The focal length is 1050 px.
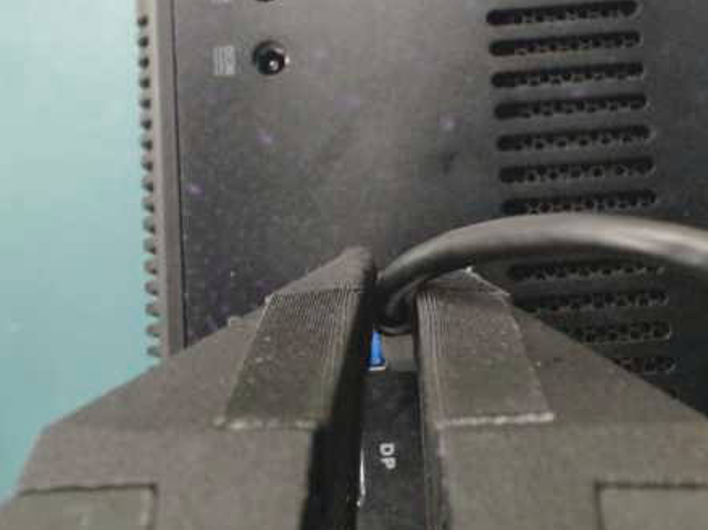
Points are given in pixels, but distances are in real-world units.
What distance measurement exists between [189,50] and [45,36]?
7.09 inches

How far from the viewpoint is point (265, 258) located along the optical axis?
18.6 cm

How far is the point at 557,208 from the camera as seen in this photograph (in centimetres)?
18.5

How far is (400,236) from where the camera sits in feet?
0.607

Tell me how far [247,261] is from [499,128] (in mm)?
50

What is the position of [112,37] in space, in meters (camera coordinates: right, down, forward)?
(-0.080, -0.075, 0.350)

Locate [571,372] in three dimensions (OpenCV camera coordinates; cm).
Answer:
(2.2, 1.1, 10.4)

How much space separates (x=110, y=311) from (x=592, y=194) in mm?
204

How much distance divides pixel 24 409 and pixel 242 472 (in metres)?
0.282

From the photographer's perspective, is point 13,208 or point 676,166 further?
point 13,208

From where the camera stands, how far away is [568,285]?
18.2 cm

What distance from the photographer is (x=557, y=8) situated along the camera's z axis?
0.611 feet

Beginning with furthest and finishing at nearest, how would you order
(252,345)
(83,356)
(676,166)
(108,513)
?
1. (83,356)
2. (676,166)
3. (252,345)
4. (108,513)

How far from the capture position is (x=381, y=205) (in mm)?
185

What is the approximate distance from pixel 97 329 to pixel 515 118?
199 mm

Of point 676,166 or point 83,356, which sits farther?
point 83,356

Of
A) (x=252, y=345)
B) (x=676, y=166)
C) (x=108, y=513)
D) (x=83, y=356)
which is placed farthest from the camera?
(x=83, y=356)

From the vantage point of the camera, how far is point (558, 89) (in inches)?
7.30

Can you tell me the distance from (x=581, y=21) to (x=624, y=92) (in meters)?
0.015

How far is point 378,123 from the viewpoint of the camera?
186mm

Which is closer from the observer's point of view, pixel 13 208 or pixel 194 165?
pixel 194 165

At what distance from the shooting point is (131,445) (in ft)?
0.288

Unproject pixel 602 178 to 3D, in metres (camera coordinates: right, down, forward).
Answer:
(0.044, -0.015, 0.184)
